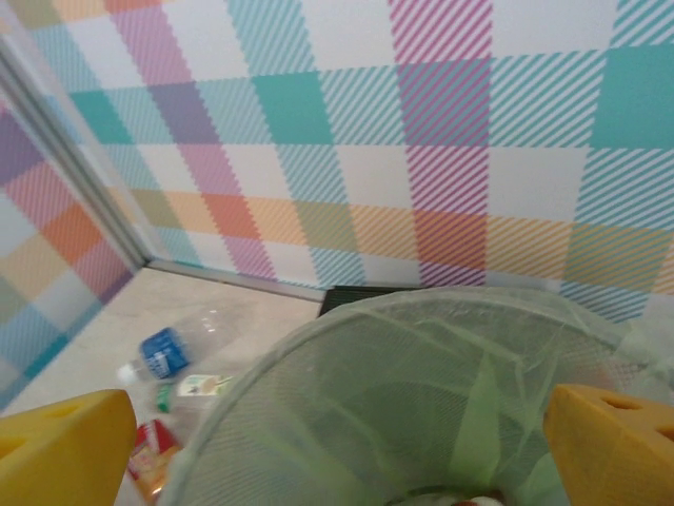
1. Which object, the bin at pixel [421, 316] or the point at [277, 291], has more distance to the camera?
point at [277, 291]
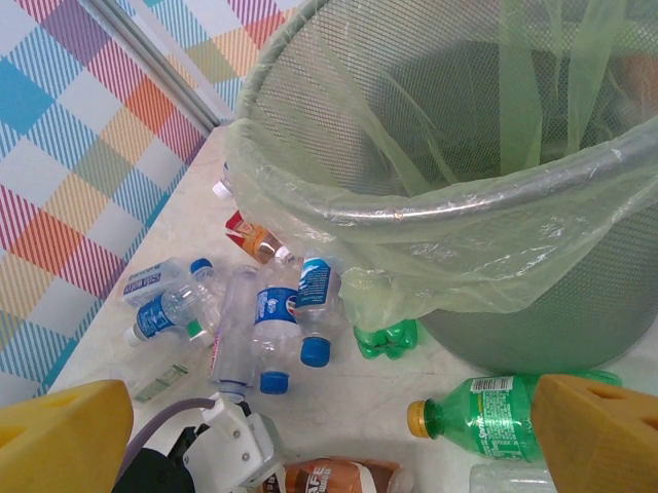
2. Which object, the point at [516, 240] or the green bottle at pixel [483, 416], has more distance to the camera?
green bottle at pixel [483, 416]
